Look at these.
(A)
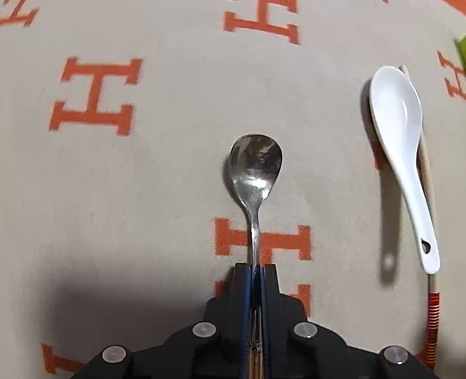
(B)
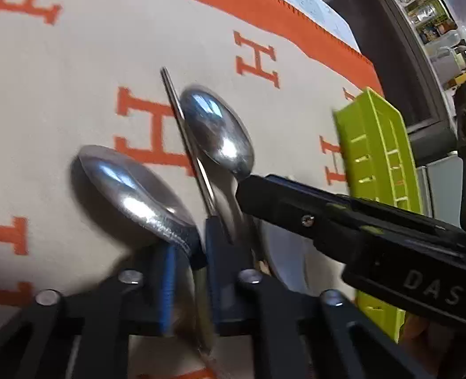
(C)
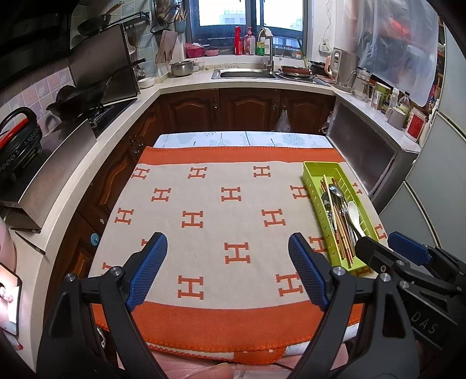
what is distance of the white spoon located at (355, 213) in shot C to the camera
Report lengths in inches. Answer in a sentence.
That's 13.2 in.

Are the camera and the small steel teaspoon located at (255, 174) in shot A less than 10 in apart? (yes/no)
Yes

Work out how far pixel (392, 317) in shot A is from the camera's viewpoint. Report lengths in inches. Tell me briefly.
Roughly 5.5 in from the viewpoint.

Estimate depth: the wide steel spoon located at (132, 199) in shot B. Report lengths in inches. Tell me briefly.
Estimated at 3.5 in.

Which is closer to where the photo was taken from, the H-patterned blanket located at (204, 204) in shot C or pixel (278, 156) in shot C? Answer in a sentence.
That's the H-patterned blanket located at (204, 204) in shot C.

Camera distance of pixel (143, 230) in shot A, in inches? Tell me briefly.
Depth: 5.1 in.

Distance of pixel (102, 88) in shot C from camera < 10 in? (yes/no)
No

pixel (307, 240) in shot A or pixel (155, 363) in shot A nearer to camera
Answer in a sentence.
It's pixel (155, 363) in shot A.

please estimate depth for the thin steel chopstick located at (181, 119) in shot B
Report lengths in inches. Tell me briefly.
About 5.3 in.

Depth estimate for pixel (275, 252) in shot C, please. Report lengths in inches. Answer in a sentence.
Pixel (275, 252) in shot C sits about 12.4 in away.

